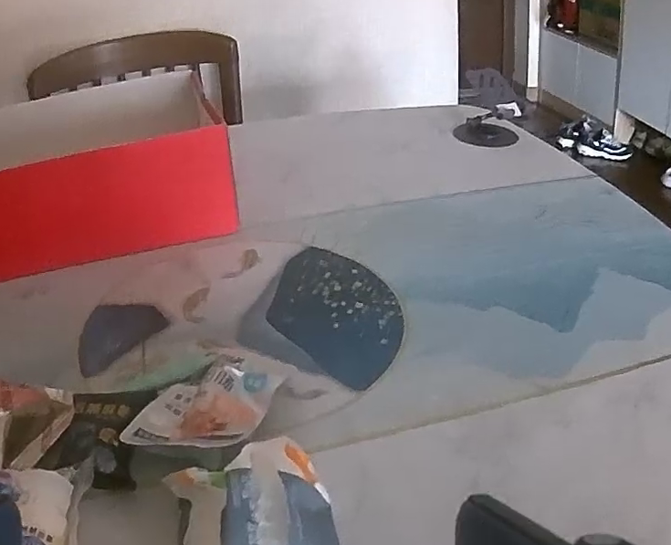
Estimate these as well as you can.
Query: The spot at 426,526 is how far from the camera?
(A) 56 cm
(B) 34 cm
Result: B
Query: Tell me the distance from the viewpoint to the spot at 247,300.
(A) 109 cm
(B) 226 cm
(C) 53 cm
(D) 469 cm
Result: C
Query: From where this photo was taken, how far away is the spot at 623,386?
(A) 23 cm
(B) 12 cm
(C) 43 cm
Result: C
